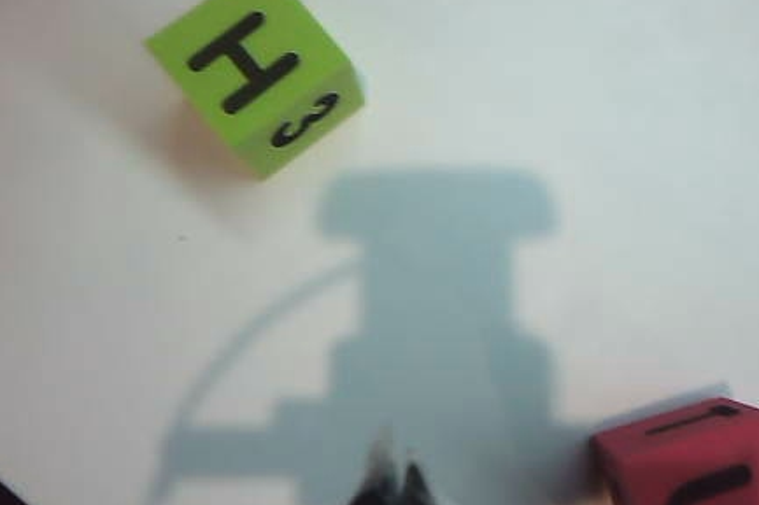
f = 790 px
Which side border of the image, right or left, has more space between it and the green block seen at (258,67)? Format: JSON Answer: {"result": "right"}
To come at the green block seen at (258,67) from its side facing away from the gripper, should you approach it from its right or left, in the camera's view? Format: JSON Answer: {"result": "left"}
